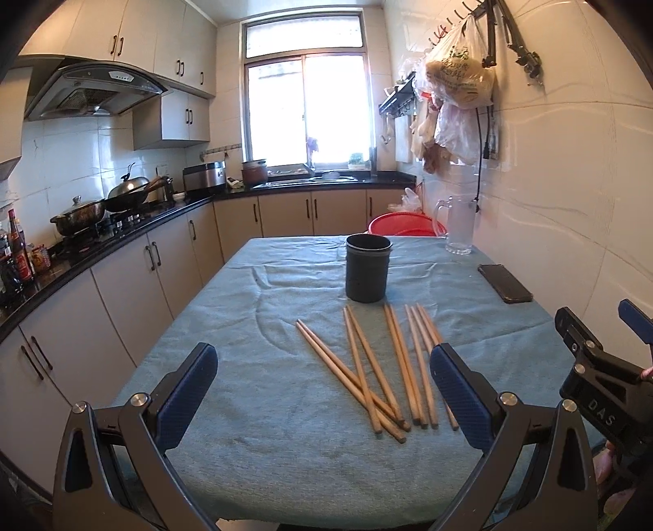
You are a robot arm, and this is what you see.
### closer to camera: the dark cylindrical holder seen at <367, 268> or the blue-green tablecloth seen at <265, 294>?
the dark cylindrical holder

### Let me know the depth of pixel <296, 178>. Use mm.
2030 mm

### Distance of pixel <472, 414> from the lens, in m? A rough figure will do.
0.07 m

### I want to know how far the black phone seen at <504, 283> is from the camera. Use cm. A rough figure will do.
44 cm

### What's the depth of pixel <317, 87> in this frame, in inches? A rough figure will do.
70 in

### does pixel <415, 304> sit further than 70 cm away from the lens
no

